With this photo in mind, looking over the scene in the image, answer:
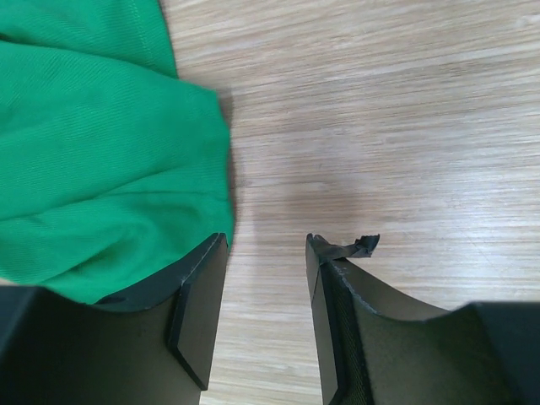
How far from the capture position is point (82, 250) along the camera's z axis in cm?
21.3

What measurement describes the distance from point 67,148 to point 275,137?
135 millimetres

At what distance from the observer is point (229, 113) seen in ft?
0.61

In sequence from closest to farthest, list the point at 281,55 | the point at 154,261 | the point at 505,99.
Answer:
the point at 505,99
the point at 281,55
the point at 154,261

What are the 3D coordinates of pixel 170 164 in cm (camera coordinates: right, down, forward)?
(-6.0, -2.3, 19.7)

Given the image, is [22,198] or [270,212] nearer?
[270,212]

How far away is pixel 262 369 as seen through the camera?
0.657 feet

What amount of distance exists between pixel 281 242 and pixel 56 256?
0.15 m

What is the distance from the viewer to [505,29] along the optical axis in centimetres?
14.5

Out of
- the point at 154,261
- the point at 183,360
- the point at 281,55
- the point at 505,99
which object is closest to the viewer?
the point at 183,360

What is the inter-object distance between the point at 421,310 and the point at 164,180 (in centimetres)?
16.8

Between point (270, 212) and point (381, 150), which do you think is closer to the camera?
point (381, 150)

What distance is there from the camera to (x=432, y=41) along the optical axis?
0.504 ft

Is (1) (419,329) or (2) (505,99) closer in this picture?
(1) (419,329)

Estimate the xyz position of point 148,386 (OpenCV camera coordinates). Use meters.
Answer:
(-0.025, 0.038, 0.067)

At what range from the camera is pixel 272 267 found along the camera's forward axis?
0.625 feet

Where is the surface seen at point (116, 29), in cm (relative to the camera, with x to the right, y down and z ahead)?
(-9.1, -10.2, 19.4)

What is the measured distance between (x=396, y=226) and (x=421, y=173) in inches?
1.14

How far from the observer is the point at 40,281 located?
21.8 cm

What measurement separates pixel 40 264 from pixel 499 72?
11.24 inches

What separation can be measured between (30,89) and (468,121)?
0.837ft

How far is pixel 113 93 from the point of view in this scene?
195 mm

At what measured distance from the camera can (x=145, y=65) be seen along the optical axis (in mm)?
196
